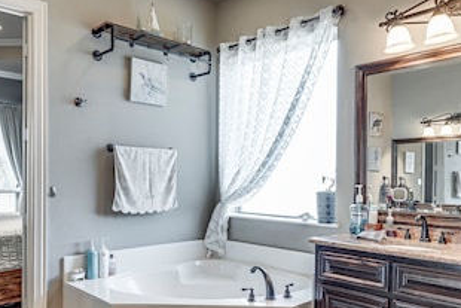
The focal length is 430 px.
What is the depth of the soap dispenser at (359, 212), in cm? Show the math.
Endpoints: (359, 184), (358, 235)
True size ~ 32.0 cm
Size in the image = sqrt((359 - 358)**2 + (235 - 184)**2) = 51 px
Distance = focal length * true size / size in the image = 430 * 32.0 / 51 = 269.8 cm
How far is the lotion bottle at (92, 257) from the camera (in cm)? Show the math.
Endpoints: (92, 240), (92, 279)
True size ~ 26.8 cm
Size in the image = 279 - 240 = 39 px
Distance = focal length * true size / size in the image = 430 * 26.8 / 39 = 295.5 cm
